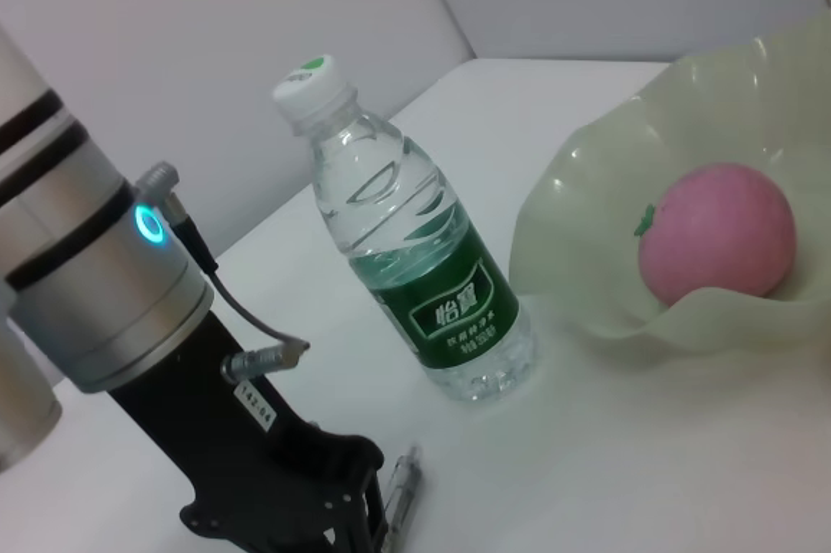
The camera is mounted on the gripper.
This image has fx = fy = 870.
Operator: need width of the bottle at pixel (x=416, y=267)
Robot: 58 mm
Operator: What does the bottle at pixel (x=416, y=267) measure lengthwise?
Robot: 179 mm
